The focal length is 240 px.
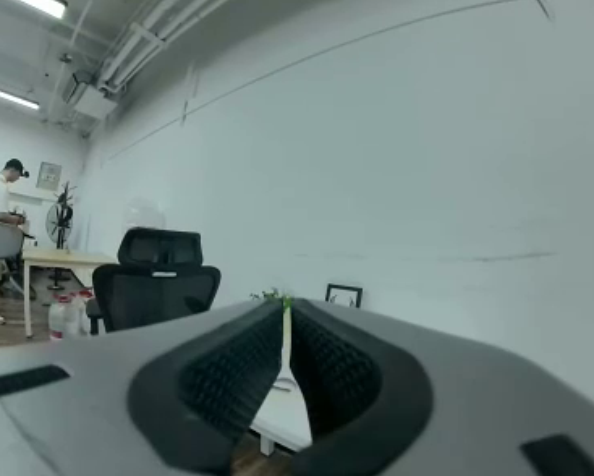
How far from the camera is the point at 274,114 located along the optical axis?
4.231ft

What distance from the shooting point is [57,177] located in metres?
4.10

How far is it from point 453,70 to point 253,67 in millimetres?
1293

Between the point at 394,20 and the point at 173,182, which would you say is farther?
the point at 173,182

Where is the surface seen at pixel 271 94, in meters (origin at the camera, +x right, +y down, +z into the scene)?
(-0.155, -0.864, 1.311)

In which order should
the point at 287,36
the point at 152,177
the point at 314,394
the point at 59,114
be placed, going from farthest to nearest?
the point at 59,114, the point at 152,177, the point at 287,36, the point at 314,394

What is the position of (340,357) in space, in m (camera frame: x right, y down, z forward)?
(0.015, 0.041, 0.084)

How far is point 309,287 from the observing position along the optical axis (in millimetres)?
1130

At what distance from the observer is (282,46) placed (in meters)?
1.28

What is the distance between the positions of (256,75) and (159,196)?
54.10 inches

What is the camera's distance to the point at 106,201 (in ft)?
9.95

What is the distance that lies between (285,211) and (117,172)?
9.814 feet

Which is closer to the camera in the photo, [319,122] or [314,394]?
[314,394]

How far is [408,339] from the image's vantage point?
80 mm

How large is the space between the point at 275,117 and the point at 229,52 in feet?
3.29

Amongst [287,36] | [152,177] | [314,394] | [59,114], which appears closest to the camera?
[314,394]

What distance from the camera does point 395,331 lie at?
3.37 inches

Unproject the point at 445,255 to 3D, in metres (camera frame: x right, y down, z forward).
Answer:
(0.530, 0.079, 0.828)

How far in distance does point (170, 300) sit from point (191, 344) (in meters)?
1.03

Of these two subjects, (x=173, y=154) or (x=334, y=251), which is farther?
(x=173, y=154)

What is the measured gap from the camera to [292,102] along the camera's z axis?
4.008 feet

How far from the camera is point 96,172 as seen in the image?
3.63 metres

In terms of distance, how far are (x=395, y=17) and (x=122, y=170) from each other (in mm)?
3405
